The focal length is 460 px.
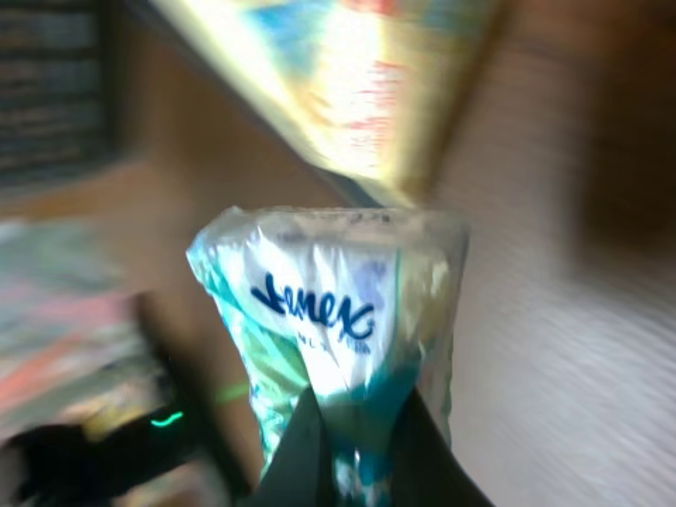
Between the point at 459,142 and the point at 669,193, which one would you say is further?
the point at 459,142

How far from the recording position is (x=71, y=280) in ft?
3.127

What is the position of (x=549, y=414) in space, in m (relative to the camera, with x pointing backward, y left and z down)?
(-0.154, -0.073, 0.055)

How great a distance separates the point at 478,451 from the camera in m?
0.184

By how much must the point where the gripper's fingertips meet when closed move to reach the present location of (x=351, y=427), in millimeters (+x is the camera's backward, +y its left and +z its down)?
(17, -1, -5)

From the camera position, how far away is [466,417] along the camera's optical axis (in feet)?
0.605

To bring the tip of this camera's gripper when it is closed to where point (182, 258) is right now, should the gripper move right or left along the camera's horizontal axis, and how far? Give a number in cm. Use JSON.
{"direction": "left", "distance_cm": 13.7}

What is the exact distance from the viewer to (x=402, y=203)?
18.2 centimetres

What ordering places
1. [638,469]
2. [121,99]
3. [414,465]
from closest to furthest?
1. [414,465]
2. [638,469]
3. [121,99]

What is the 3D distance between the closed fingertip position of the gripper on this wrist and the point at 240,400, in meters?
0.299

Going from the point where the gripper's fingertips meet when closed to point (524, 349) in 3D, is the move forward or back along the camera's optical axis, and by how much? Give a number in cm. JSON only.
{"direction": "forward", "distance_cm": 6.1}

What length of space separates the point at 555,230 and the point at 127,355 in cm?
52.1

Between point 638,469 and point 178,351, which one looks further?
point 178,351

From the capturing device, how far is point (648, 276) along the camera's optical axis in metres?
0.121

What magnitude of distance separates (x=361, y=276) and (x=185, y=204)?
1.049 ft

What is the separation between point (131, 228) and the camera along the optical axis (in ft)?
1.651

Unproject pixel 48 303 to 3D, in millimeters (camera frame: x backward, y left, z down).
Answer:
(-940, 591, 102)

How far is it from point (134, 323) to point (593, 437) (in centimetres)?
52.7

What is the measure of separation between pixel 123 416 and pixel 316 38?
0.458 meters

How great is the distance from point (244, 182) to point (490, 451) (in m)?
0.200

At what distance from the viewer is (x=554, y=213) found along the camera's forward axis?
0.452ft

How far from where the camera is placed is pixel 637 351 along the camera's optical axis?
0.128m

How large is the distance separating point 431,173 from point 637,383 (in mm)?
94

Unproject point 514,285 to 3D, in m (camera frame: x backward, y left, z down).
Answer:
(-0.154, -0.060, 0.011)

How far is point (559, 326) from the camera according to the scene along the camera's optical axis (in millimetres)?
145

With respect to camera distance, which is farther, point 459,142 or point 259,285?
point 459,142

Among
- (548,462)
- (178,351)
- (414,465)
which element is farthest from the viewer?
(178,351)
